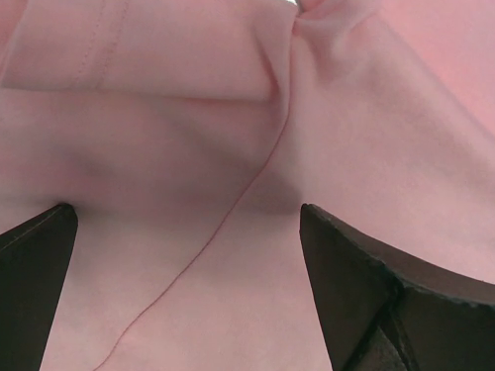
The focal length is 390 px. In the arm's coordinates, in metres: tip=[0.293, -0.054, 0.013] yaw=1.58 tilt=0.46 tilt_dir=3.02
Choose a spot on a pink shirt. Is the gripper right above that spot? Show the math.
Pink shirt: at (186, 110)
Spot straight below the gripper: (185, 205)
Gap right in the image ≈ 0.000 m
Gap up in the image ≈ 0.040 m
Image right, in the arm's axes = (cos(yaw), sin(yaw)) = (cos(1.58), sin(1.58)) = (-0.009, 1.000)
Image up, in the arm's axes = (-sin(yaw), cos(yaw)) = (-1.000, -0.009)
Move = gap right × image right + gap up × image up = 0.000 × (-0.009, 1.000) + 0.040 × (-1.000, -0.009) = (-0.040, 0.000) m
Target = tip + move = (0.293, -0.054) + (-0.040, 0.000) = (0.253, -0.054) m
Distance to move = √((-0.040)² + 0.000²) = 0.040 m
Lined up (within 0.02 m)? 0.040 ≥ 0.02, so no
